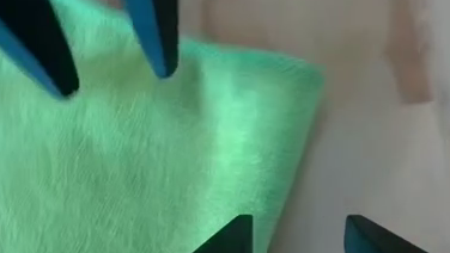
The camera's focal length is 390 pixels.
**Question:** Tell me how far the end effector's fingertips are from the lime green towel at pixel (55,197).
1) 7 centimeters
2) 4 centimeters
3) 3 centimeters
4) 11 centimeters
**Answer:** 4

